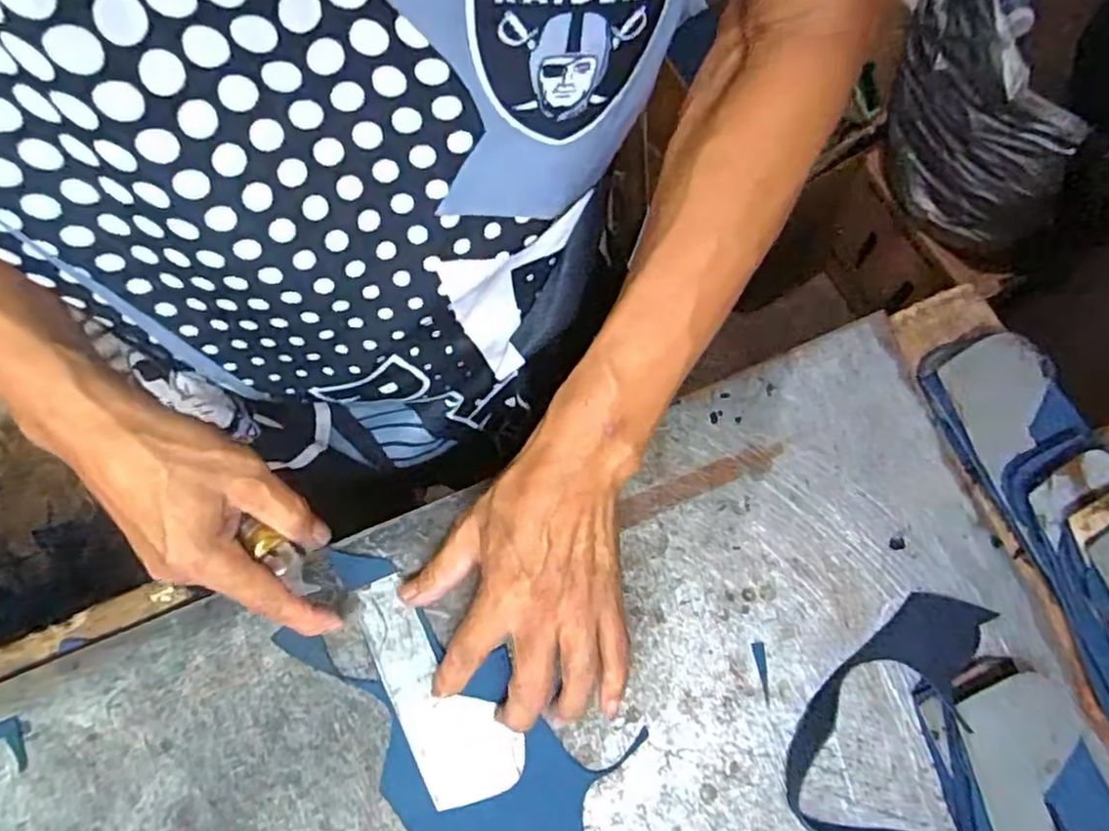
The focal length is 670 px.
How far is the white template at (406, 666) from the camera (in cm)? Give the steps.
Opposite edges: (394, 574), (489, 799)
Physical size ≈ 13.9 cm
Apparent size = √((489 - 394)² + (799 - 574)²) = 244 px
Depth = focal length · physical size / apparent size = 670 · 13.9 / 244 = 38.2 cm
